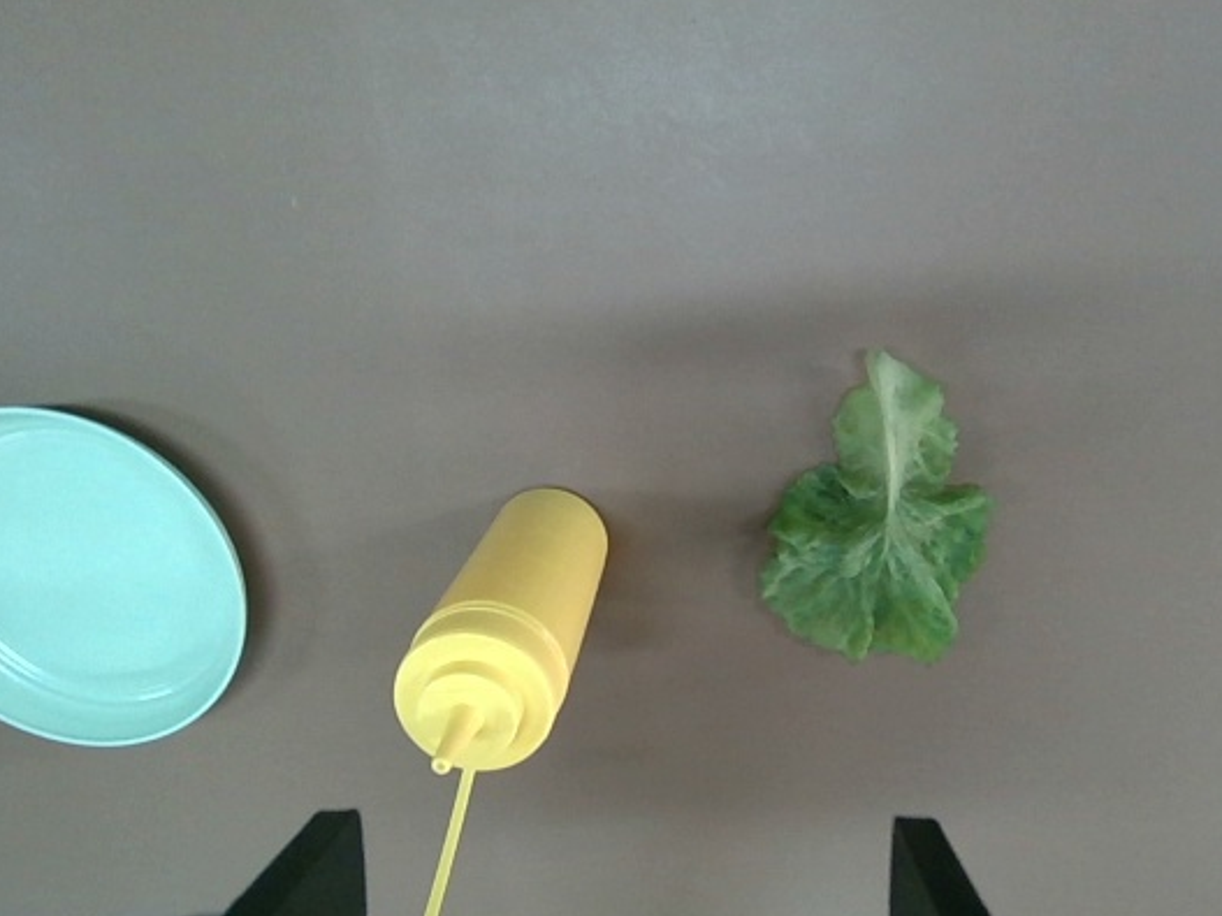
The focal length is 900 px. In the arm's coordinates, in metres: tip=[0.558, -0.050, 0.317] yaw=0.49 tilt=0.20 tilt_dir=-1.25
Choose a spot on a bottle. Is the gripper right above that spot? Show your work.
Bottle: at (506, 624)
Where the gripper would land: (688, 437)
Offset right in the picture ≈ -0.066 m
Offset up in the picture ≈ -0.039 m
Picture right, in the arm's axes = (cos(yaw), sin(yaw)) = (cos(0.49), sin(0.49)) = (0.882, 0.471)
Picture up, in the arm's axes = (-sin(yaw), cos(yaw)) = (-0.471, 0.882)
Move = offset right · picture right + offset up · picture up = -0.066 · (0.882, 0.471) + (-0.039) · (-0.471, 0.882) = (-0.040, -0.065) m
Target = tip + move = (0.558, -0.050) + (-0.040, -0.065) = (0.518, -0.115) m
Length of the move = √((-0.040)² + (-0.065)²) = 0.076 m
Lined up (within 0.02 m)? 0.076 ≥ 0.02, so no
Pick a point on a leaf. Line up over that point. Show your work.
Leaf: at (877, 532)
Where the gripper would land: (688, 437)
Offset right in the picture ≈ 0.098 m
Offset up in the picture ≈ -0.046 m
Picture right, in the arm's axes = (cos(yaw), sin(yaw)) = (cos(0.49), sin(0.49)) = (0.882, 0.471)
Picture up, in the arm's axes = (-sin(yaw), cos(yaw)) = (-0.471, 0.882)
Move = offset right · picture right + offset up · picture up = 0.098 · (0.882, 0.471) + (-0.046) · (-0.471, 0.882) = (0.108, 0.006) m
Target = tip + move = (0.558, -0.050) + (0.108, 0.006) = (0.666, -0.044) m
Length of the move = √(0.108² + 0.006²) = 0.108 m
Lined up before moving (within 0.02 m)? 0.108 ≥ 0.02, so no
